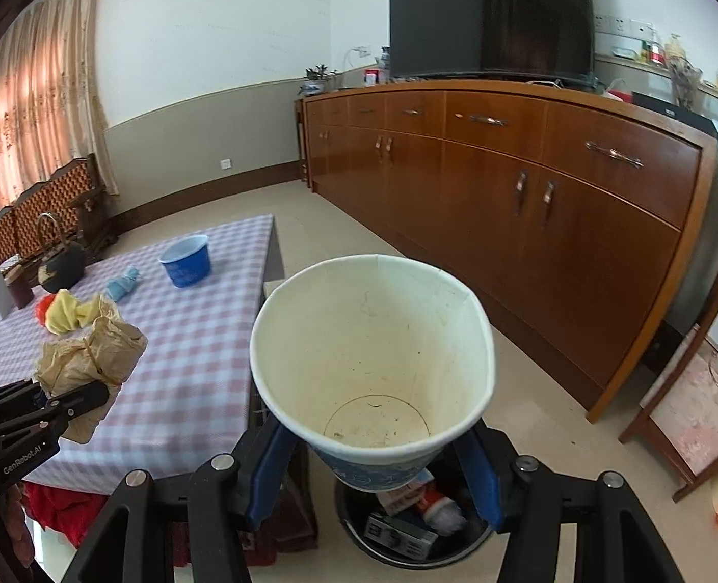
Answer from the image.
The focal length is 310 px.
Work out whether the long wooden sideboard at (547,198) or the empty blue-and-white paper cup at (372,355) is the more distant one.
long wooden sideboard
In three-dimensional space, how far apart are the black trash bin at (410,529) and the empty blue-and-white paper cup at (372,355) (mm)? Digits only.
512
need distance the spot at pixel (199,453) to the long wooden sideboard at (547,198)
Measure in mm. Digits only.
813
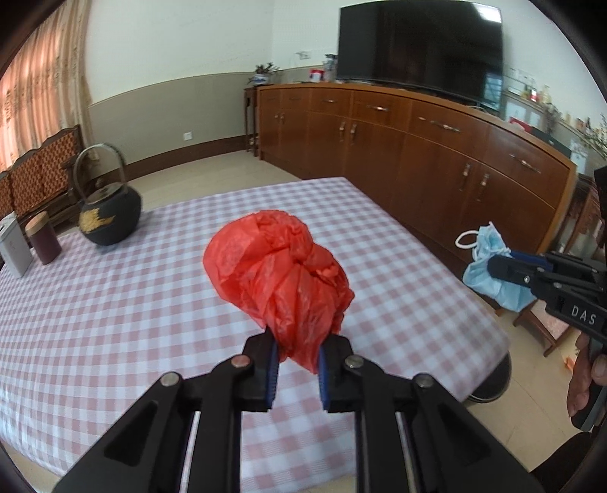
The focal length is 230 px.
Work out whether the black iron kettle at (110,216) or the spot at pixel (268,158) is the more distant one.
spot at pixel (268,158)
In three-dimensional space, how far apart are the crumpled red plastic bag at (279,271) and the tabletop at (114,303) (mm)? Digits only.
291
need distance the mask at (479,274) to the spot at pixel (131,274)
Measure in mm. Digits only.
423
